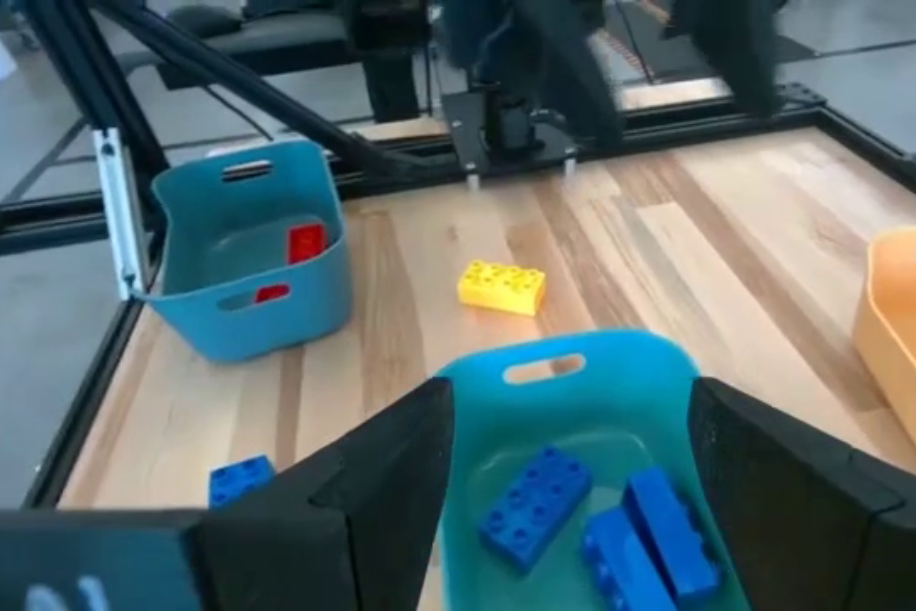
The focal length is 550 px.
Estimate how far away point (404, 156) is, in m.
0.583
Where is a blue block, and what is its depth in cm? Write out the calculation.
Location: (523, 520)
Edge pixels: (498, 554), (572, 457)
Apparent size = sqrt((572 - 498)**2 + (554 - 457)**2) = 122 px
Real size ~ 6.6 cm
Depth = focal length * real size / apparent size = 550 * 6.6 / 122 = 29.8 cm
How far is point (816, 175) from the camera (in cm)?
56.8
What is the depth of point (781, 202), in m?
0.534
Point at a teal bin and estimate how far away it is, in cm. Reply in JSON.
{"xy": [240, 196], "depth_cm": 51.4}
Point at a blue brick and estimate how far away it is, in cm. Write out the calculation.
Location: (655, 510)
Edge pixels: (648, 549), (691, 526)
Apparent size = sqrt((691 - 648)**2 + (549 - 526)**2) = 49 px
Real size ~ 2.4 cm
Depth = focal length * real size / apparent size = 550 * 2.4 / 49 = 26.9 cm
